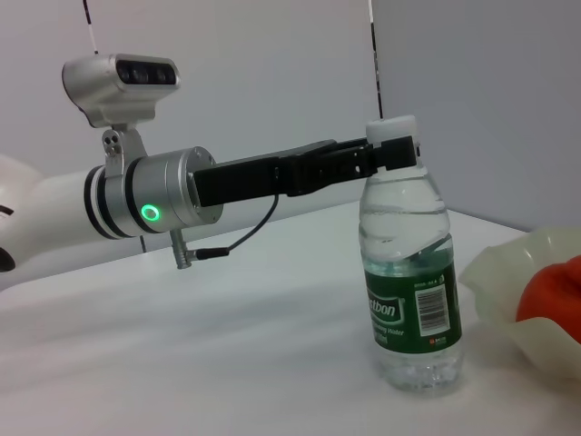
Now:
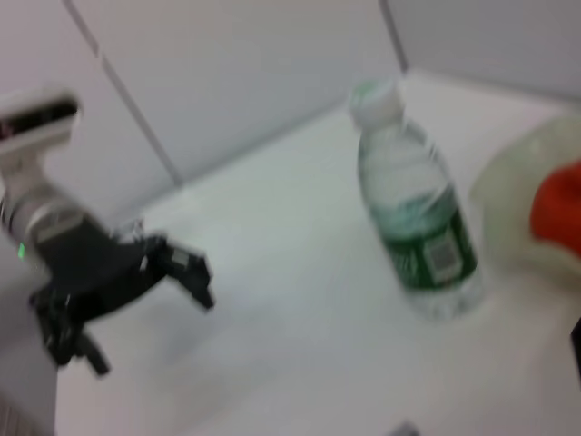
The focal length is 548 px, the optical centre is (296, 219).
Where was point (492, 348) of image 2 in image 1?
[470, 427]
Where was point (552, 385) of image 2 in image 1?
out of view
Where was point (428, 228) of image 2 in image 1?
[422, 275]
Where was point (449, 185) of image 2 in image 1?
[450, 240]
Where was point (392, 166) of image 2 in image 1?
[399, 205]
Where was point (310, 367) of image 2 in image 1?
[260, 421]
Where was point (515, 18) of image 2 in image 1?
[509, 153]
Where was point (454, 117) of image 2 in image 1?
hidden
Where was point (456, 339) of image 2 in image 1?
[429, 414]
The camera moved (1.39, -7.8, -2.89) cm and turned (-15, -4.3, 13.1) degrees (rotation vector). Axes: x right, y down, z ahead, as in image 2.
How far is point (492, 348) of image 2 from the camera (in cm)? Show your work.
Same point in image 1: (470, 427)
Lens distortion: small
Without the rotation = (470, 427) rotated by (15, 4.3, -13.1) degrees = (532, 232)
Parallax in y = 232 − 348 = -116 px
Pixels from centre = 232 − 219 = 13 px
Depth = (focal length × move down − pixels from centre × move ahead) / parallax = (548 × (-7.8) − 13 × (-2.89)) / (-116) = (-4274.4 − (-37.57)) / (-116) = -4236.83 / (-116) = 36.5 cm
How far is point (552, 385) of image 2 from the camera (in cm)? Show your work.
Same point in image 1: out of view, so can't triangulate
Depth ≈ 32.4 cm
